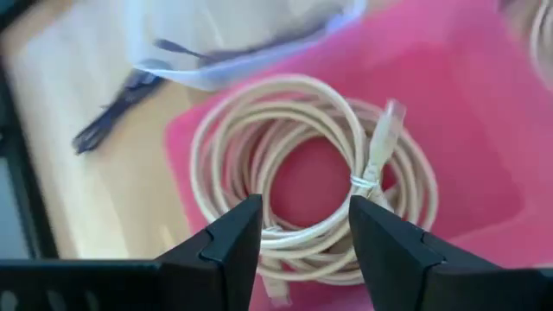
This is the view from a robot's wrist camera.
Ignoring sideways offset, the pink tray at pixel (458, 129) is ahead of the fingertips along the gripper's pointing direction by 12.8 centimetres.
The lateral move that lines the hand up with the pink tray at pixel (458, 129) is 13.8 centimetres right.
